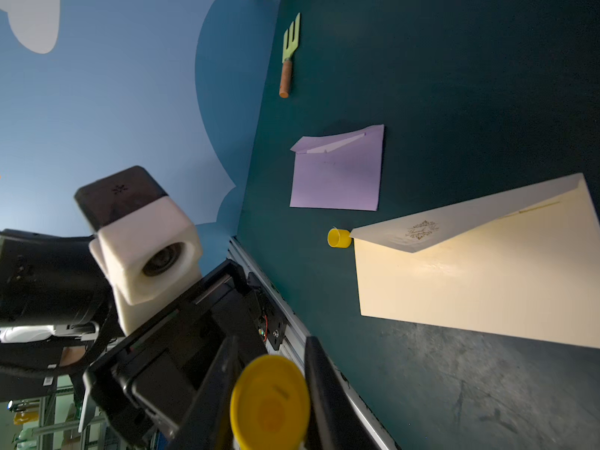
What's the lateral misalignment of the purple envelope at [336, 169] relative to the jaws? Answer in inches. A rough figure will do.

right: 4in

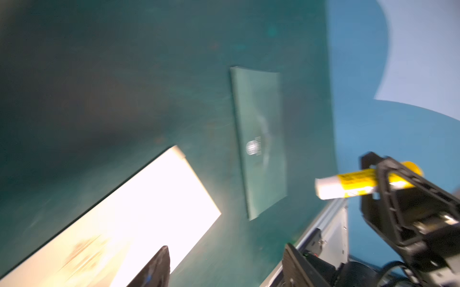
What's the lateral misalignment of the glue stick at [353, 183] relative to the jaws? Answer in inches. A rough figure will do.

right: 6in

